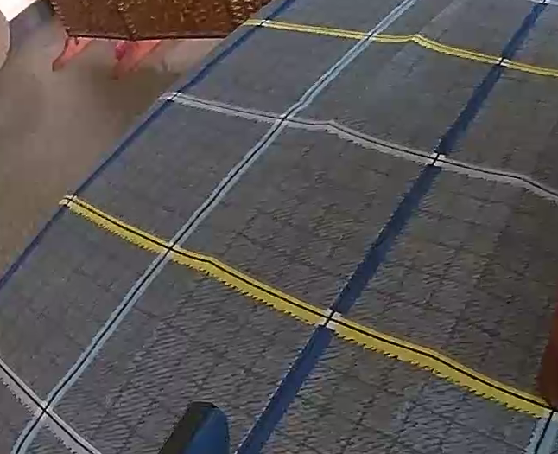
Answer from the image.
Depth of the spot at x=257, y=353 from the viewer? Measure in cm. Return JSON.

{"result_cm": 22.8}

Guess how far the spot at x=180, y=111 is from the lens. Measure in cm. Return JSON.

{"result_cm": 36.9}

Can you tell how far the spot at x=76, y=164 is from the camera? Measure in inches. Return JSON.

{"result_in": 61.8}

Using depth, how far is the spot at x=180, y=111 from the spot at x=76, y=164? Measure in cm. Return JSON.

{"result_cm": 133.2}

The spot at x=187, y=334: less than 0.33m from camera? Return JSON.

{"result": true}

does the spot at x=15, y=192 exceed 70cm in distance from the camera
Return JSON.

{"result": true}

